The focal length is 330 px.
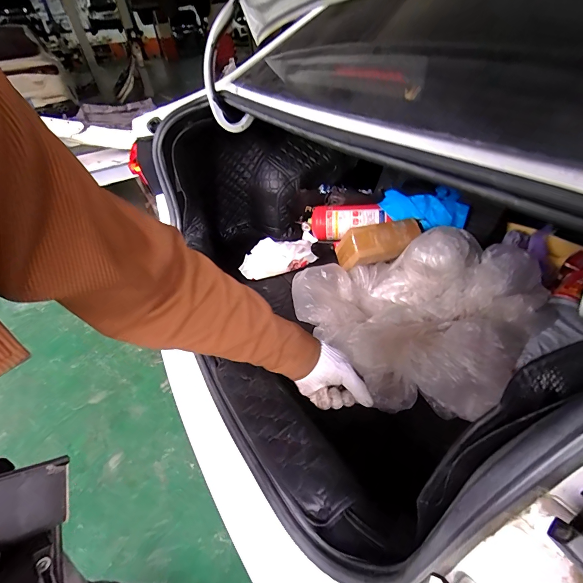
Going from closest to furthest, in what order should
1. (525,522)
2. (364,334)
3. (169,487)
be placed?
(525,522)
(364,334)
(169,487)

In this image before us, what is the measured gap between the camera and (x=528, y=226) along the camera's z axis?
1019mm

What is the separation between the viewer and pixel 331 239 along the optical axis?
1.214m

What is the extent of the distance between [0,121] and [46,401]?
62.10 inches

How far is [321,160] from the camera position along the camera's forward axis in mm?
1204

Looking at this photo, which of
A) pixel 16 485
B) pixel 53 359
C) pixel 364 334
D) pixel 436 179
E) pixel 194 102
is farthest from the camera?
pixel 53 359

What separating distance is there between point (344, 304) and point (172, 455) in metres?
0.887

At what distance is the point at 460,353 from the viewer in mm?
661

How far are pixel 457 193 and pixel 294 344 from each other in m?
0.900

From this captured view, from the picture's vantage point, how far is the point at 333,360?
53.5 cm

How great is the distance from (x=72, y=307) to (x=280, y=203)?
0.971m

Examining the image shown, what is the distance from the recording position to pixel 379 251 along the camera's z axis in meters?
0.949

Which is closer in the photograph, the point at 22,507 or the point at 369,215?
the point at 22,507

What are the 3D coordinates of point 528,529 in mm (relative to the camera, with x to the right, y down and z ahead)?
(149, 150, 211)

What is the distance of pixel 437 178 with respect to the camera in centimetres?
37.1

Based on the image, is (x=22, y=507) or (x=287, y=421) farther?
(x=287, y=421)

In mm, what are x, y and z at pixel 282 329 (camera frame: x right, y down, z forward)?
(-14, 58, 503)

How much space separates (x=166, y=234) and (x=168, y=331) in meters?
0.114

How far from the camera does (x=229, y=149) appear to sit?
1.202 meters

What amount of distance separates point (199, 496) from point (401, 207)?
46.87 inches

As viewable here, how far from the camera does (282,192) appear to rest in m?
1.223

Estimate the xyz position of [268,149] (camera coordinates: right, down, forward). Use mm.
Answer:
(-80, -506, 1190)

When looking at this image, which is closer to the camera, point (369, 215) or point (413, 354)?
point (413, 354)
